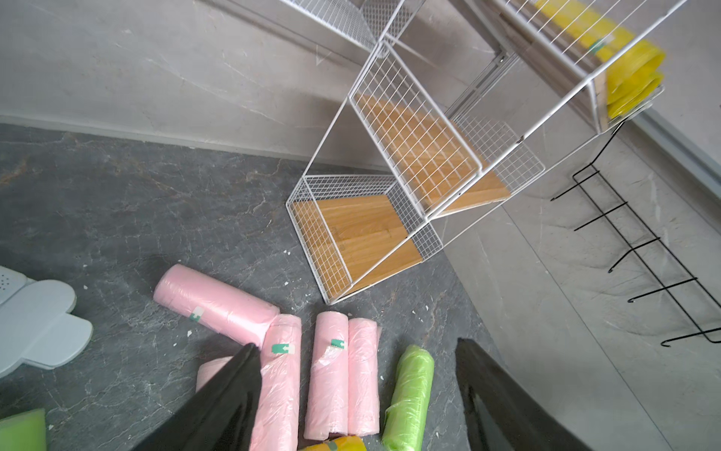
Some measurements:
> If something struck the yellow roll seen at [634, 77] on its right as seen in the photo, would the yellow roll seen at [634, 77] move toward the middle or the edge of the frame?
the middle
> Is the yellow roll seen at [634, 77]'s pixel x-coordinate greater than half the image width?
yes
